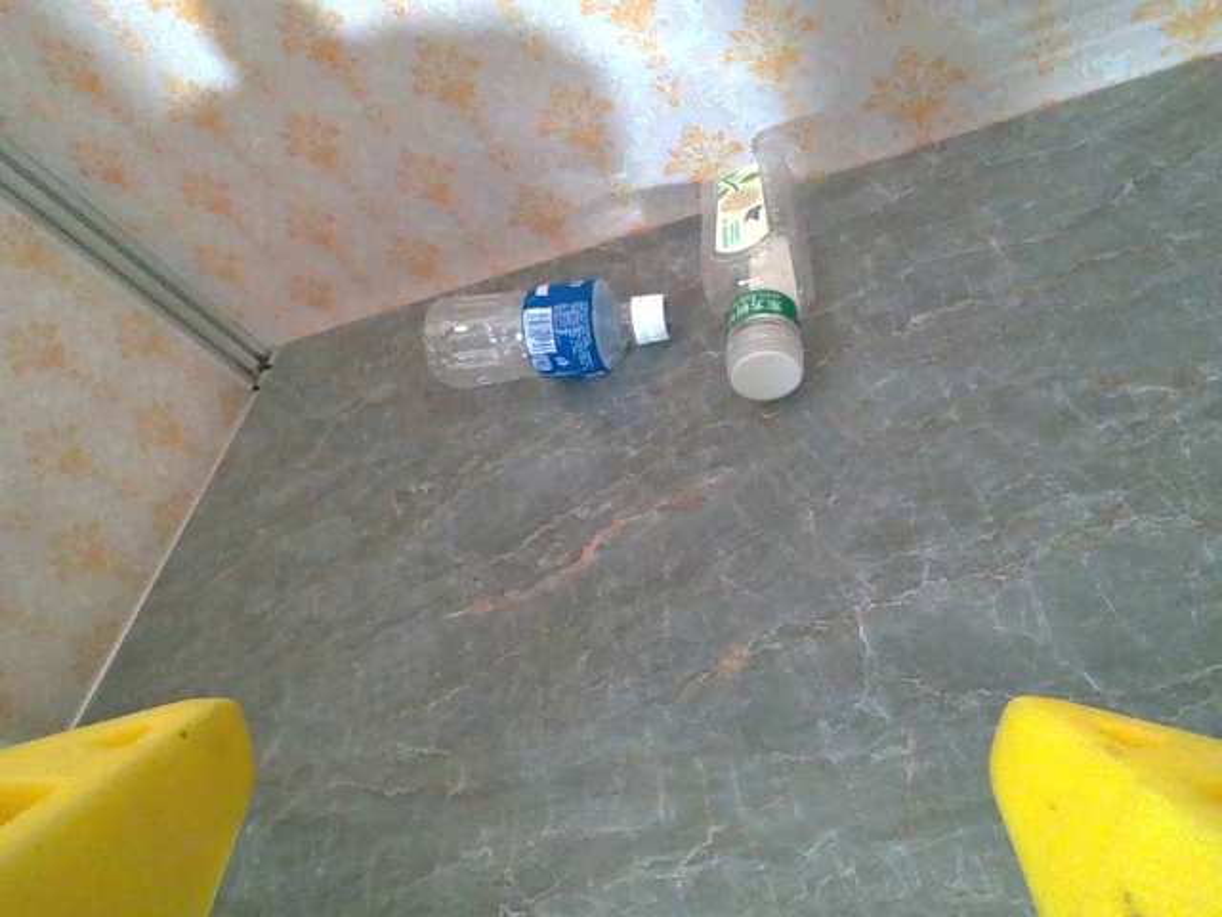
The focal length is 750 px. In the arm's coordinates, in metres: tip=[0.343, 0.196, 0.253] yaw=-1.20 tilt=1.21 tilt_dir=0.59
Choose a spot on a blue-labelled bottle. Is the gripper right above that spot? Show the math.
Blue-labelled bottle: at (575, 329)
Spot straight below the gripper: below the picture
Gap right in the picture ≈ -0.129 m
Gap up in the picture ≈ 0.326 m
Picture right, in the arm's axes = (cos(yaw), sin(yaw)) = (cos(-1.20), sin(-1.20)) = (0.362, -0.932)
Picture up, in the arm's axes = (-sin(yaw), cos(yaw)) = (0.932, 0.362)
Move = gap right · picture right + gap up · picture up = -0.129 · (0.362, -0.932) + 0.326 · (0.932, 0.362) = (0.257, 0.238) m
Target = tip + move = (0.343, 0.196) + (0.257, 0.238) = (0.600, 0.434) m
Distance to move = √(0.257² + 0.238²) = 0.350 m
Lined up (within 0.02 m)? 0.350 ≥ 0.02, so no
